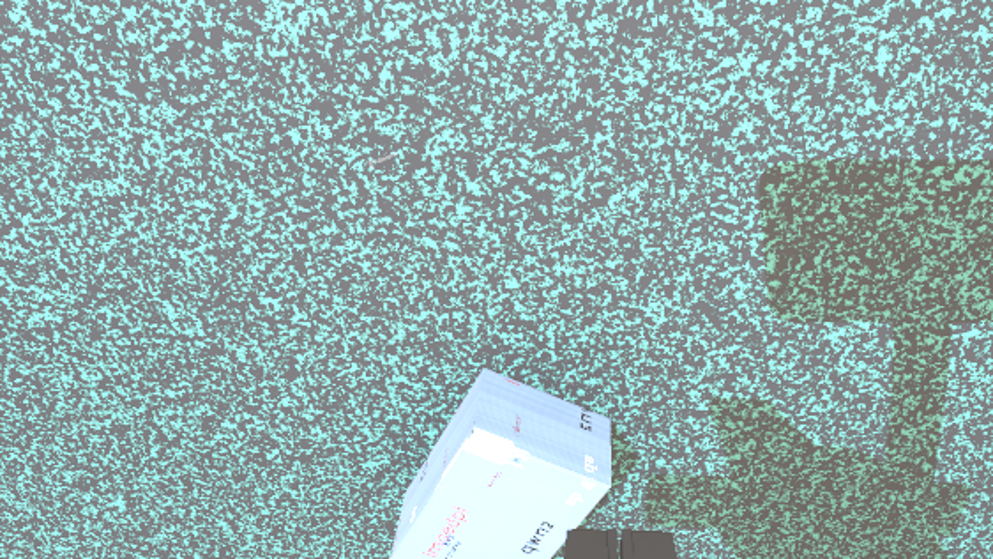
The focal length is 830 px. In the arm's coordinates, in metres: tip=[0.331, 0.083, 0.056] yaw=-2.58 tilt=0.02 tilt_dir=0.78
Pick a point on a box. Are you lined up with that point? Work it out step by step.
Box: at (504, 487)
Spot straight below the gripper: (608, 200)
Error right in the image ≈ -0.027 m
Error up in the image ≈ -0.082 m
Image right, in the arm's axes = (cos(yaw), sin(yaw)) = (cos(-2.58), sin(-2.58)) = (-0.846, -0.533)
Image up, in the arm's axes = (-sin(yaw), cos(yaw)) = (0.533, -0.846)
Move = error right * image right + error up * image up = -0.027 * (-0.846, -0.533) + (-0.082) * (0.533, -0.846) = (-0.021, 0.084) m
Target = tip + move = (0.331, 0.083) + (-0.021, 0.084) = (0.310, 0.167) m
Distance to move = sqrt((-0.021)^2 + 0.084^2) = 0.087 m
Lined up (within 0.02 m)? 0.087 >= 0.02, so no
